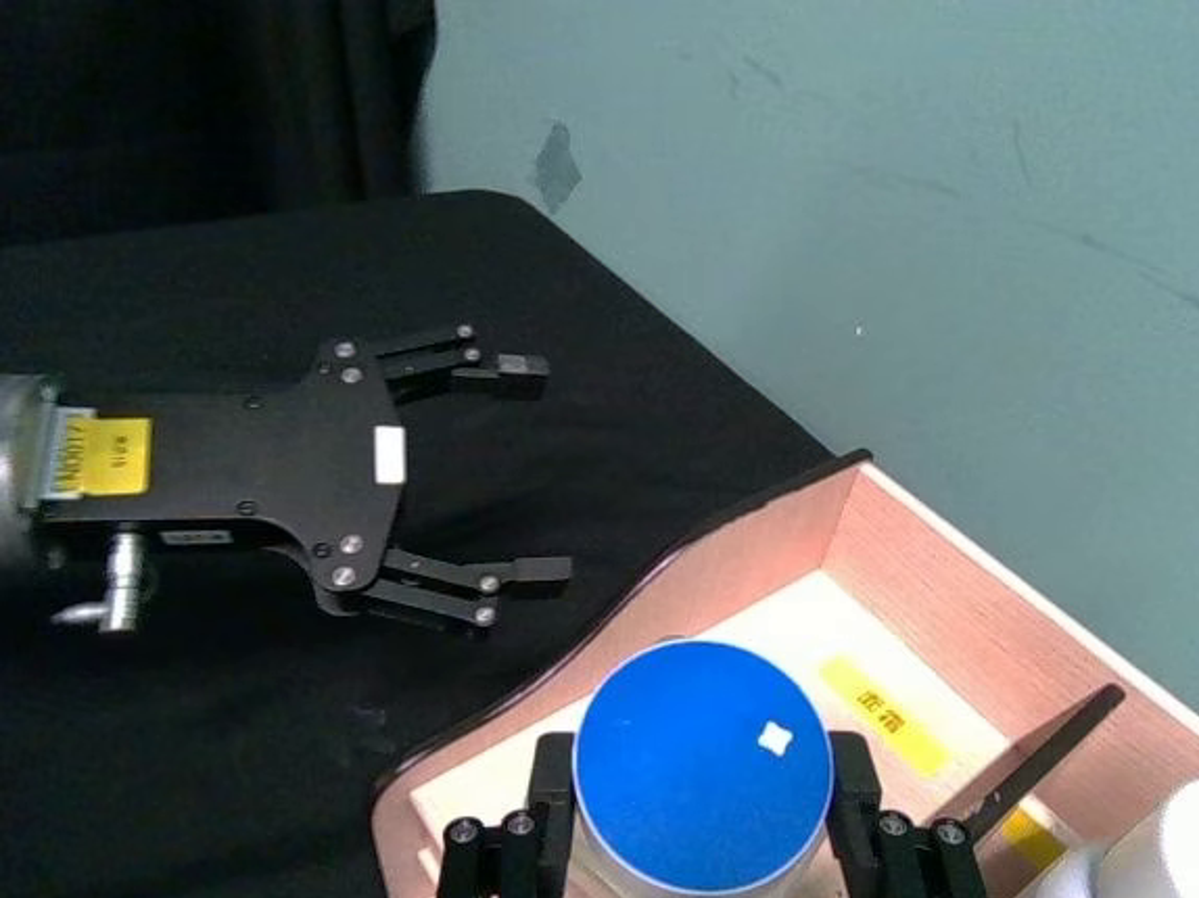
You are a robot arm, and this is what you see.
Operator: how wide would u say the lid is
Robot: 1.8 in
